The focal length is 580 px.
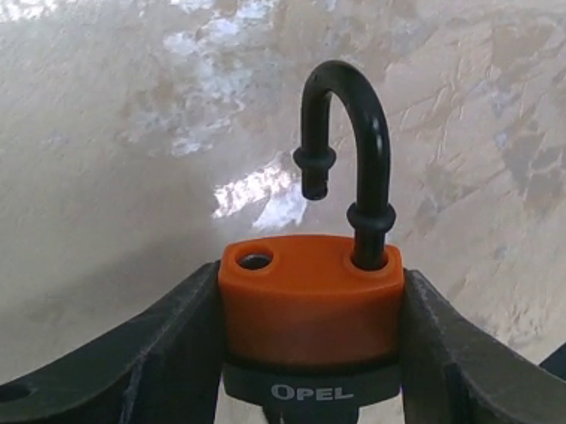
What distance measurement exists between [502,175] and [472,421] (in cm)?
21.5

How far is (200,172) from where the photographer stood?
20.1 cm

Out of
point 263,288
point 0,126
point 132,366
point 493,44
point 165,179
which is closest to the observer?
point 132,366

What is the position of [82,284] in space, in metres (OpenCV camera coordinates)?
(-0.063, 0.023, 0.192)

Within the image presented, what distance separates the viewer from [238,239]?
8.31 inches

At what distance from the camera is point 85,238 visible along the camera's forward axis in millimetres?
190

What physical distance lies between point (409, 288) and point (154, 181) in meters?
0.102

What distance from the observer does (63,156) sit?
183mm

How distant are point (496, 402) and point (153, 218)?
0.148 m

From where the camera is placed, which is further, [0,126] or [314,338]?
[0,126]

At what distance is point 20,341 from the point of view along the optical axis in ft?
0.613

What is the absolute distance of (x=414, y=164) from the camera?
239mm

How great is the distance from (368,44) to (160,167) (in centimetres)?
9.2

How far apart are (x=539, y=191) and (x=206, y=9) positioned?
0.180 m

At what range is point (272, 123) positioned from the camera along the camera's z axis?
209 mm

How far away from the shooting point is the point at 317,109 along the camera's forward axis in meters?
0.129

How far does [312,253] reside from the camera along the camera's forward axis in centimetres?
13.6

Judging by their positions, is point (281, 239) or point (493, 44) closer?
point (281, 239)

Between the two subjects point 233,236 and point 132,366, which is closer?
point 132,366

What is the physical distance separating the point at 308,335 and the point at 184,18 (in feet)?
0.380

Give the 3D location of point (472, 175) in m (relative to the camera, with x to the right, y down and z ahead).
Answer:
(0.085, -0.016, 0.253)

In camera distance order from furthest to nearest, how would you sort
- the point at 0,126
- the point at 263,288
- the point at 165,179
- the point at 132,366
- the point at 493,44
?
the point at 493,44
the point at 165,179
the point at 0,126
the point at 263,288
the point at 132,366

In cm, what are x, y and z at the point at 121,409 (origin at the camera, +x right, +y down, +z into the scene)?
(-2.0, 2.5, 7.7)
